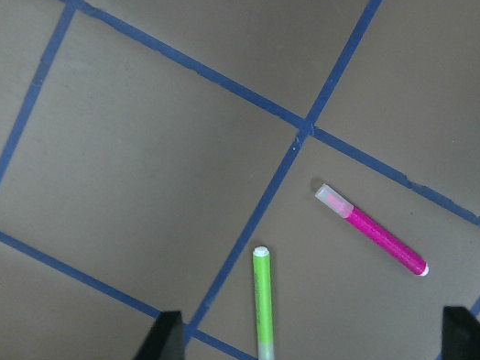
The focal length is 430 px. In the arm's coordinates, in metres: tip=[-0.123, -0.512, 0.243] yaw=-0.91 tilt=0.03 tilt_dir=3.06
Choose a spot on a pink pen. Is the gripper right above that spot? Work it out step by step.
Pink pen: pixel (326, 194)
Where the gripper would land: (296, 191)
Offset right in the image ≈ 0.028 m
Offset up in the image ≈ -0.001 m
Image right, in the arm's axes = (cos(yaw), sin(yaw)) = (cos(-0.91), sin(-0.91)) = (0.614, -0.790)
Image up, in the arm's axes = (-sin(yaw), cos(yaw)) = (0.790, 0.614)
Move = offset right * image right + offset up * image up = 0.028 * (0.614, -0.790) + (-0.001) * (0.790, 0.614) = (0.016, -0.023) m
New position = tip + move = (-0.123, -0.512) + (0.016, -0.023) = (-0.107, -0.535) m
Distance to move = sqrt(0.016^2 + (-0.023)^2) = 0.028 m
Lined up (within 0.02 m)? 0.028 >= 0.02, so no
